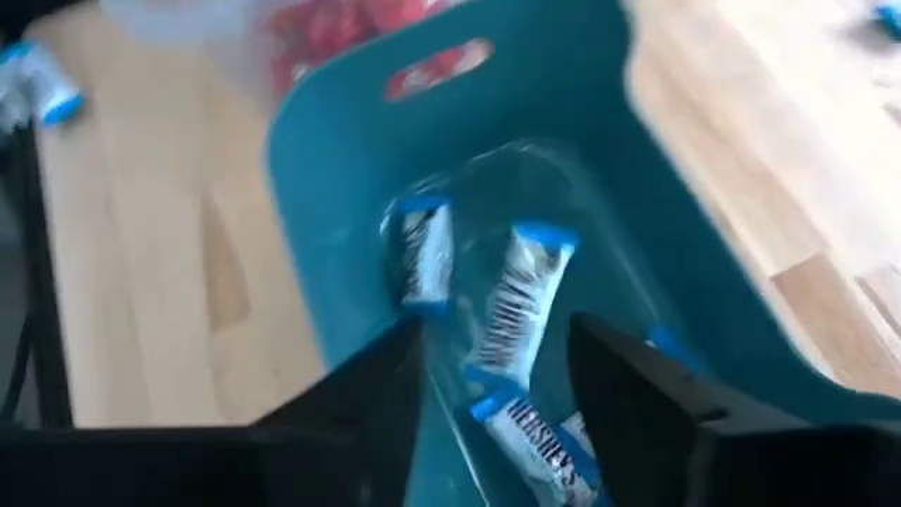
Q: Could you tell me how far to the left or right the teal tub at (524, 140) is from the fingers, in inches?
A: right by 1.3 inches
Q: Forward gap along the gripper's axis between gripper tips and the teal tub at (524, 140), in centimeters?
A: ~23.0 centimeters
